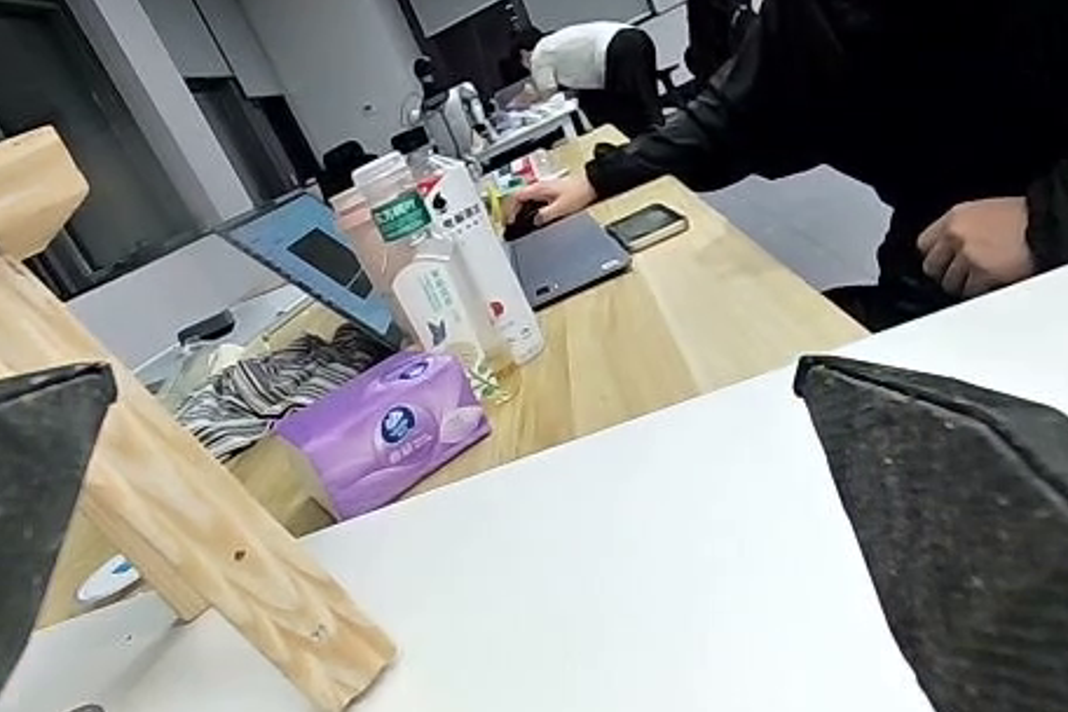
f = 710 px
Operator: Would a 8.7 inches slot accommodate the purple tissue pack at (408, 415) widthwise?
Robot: Yes.
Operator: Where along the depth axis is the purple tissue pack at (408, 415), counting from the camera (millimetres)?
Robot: 477 millimetres.
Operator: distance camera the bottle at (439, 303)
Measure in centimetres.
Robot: 53.6 centimetres.
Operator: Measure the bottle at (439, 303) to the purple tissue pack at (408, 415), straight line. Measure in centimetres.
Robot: 10.1 centimetres.
